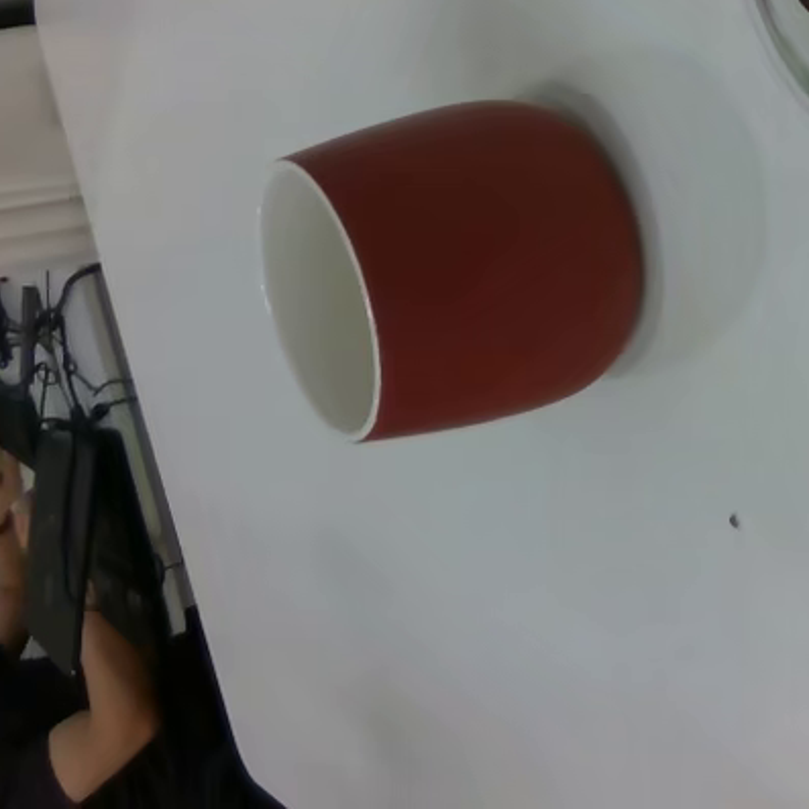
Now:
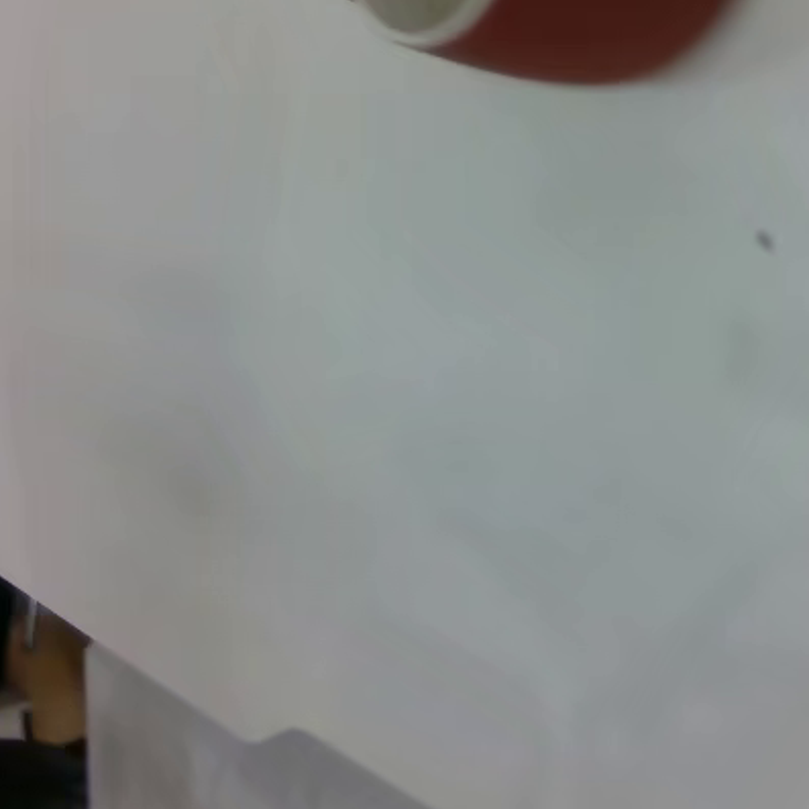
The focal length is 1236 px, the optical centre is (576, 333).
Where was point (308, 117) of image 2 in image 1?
hidden
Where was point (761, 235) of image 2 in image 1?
[730, 517]
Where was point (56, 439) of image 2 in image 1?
[284, 685]
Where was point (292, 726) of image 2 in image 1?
out of view
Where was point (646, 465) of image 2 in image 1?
[706, 737]
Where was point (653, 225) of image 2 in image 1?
[650, 509]
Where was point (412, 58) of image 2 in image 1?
hidden
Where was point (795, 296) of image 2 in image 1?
[777, 580]
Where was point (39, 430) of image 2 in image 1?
[272, 677]
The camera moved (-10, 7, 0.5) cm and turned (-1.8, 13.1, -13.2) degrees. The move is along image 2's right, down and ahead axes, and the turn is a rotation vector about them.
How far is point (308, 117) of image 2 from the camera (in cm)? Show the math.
Match in image 1: hidden, so can't triangulate
Depth by eye: about 50.6 cm
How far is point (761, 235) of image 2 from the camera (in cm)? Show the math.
Match in image 1: (730, 517)
Lens distortion: small
Without the rotation = (730, 517) rotated by (1.8, -13.1, 13.2) degrees = (407, 476)
Shift in x = 407 - 761 = -354 px
Pixels from centre = 407 - 576 = -169 px
Depth = (focal length * move right - pixels from centre * move ahead) / shift = (1236 * (-10) - (-169) * 0.5) / (-354) = (-12360 - (-84.5)) / (-354) = -12275.5 / (-354) = 34.7 cm
